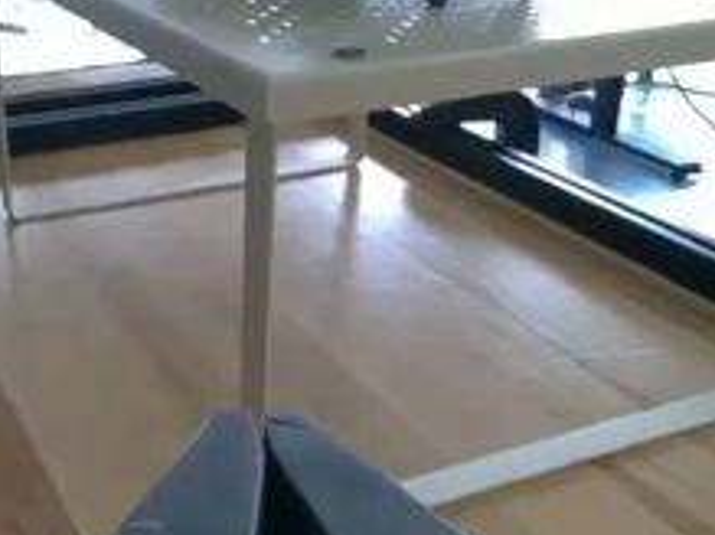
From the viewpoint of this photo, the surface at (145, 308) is four hundred eighty millimetres away.
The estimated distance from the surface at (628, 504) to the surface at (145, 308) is two hundred twenty-three millimetres.
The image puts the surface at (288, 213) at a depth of five hundred ninety-four millimetres.
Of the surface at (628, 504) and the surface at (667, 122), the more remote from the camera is the surface at (667, 122).
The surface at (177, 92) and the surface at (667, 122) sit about three thousand sixty-seven millimetres from each other.
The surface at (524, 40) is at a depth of three hundred eleven millimetres.
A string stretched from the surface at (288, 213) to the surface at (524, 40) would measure two hundred ninety-eight millimetres.
